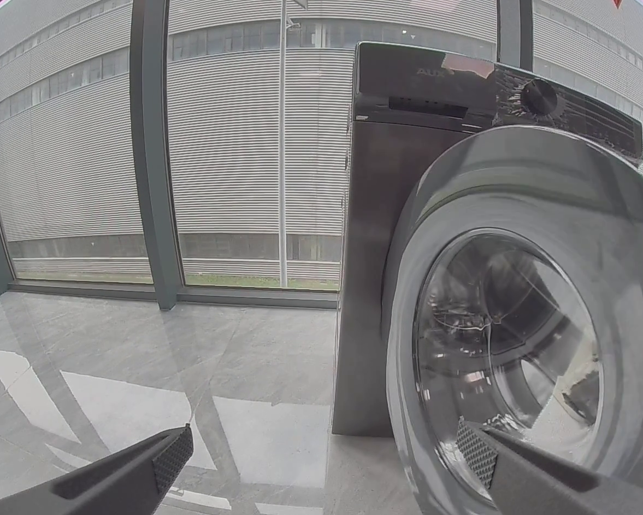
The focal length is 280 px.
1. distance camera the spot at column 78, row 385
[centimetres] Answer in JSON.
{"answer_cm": 72.5}
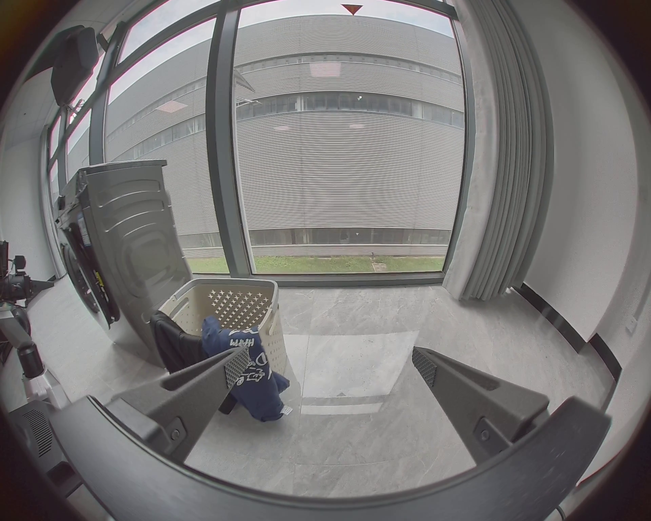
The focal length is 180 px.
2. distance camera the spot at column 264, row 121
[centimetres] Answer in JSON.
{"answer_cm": 79.7}
